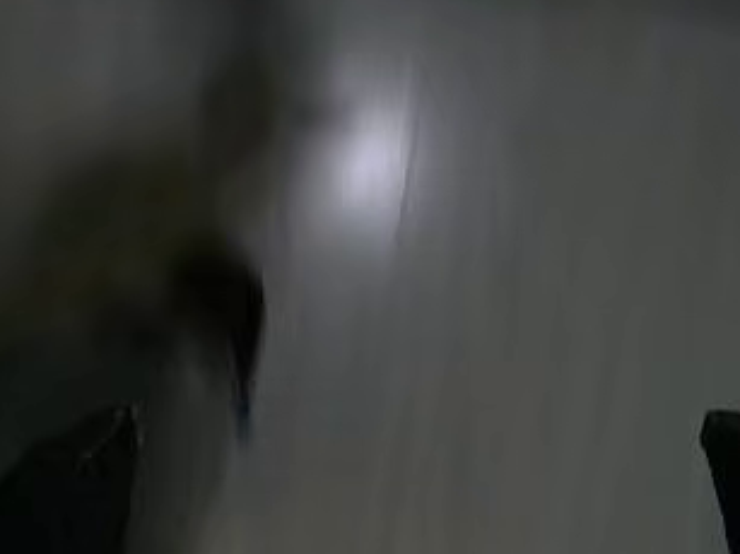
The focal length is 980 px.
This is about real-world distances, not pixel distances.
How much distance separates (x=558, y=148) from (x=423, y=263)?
4.34 inches

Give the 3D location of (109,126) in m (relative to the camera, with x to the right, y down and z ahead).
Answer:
(-0.161, -0.093, 0.607)

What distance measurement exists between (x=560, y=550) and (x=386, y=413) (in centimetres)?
15.7

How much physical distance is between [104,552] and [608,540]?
0.621 metres

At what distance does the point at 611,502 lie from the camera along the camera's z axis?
667 mm

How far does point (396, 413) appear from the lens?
0.648 meters

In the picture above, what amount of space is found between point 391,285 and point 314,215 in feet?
0.219

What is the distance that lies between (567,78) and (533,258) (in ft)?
0.373

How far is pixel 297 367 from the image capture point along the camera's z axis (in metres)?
0.639

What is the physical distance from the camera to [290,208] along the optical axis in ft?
2.048

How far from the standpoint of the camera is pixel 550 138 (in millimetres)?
611

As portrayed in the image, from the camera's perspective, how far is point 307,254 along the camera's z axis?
2.064 feet

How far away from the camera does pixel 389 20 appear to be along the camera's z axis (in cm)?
61.1

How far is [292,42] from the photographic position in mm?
609

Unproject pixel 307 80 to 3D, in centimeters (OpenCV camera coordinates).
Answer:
(-3.9, -12.2, 61.4)

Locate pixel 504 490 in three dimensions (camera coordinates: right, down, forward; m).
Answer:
(0.091, 0.143, 0.661)

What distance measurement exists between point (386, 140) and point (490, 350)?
0.151 meters

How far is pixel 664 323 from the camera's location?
0.643 metres
